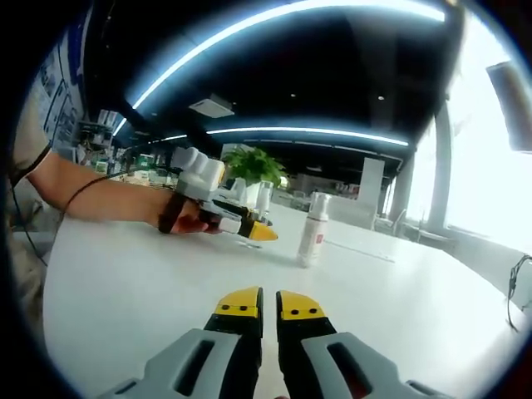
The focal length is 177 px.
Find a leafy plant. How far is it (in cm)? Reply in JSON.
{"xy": [254, 165], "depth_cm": 89.6}
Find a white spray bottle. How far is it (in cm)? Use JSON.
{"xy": [311, 230], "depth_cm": 26.9}
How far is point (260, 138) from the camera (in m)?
4.97
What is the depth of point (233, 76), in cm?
240.5
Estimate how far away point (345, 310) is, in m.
0.16
